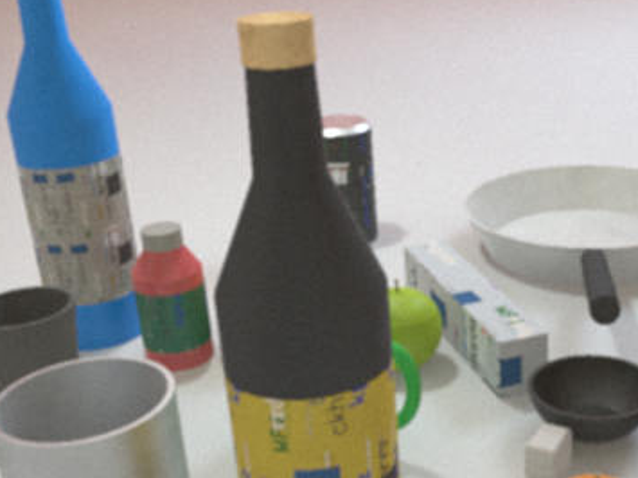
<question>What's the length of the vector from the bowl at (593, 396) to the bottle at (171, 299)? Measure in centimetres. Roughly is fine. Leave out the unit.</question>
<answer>32</answer>
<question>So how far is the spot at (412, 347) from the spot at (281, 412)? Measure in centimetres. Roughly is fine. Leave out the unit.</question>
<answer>31</answer>
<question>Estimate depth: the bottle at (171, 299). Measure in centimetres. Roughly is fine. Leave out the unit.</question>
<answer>76</answer>
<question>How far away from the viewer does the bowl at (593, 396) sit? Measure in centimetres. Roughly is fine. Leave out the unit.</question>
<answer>67</answer>
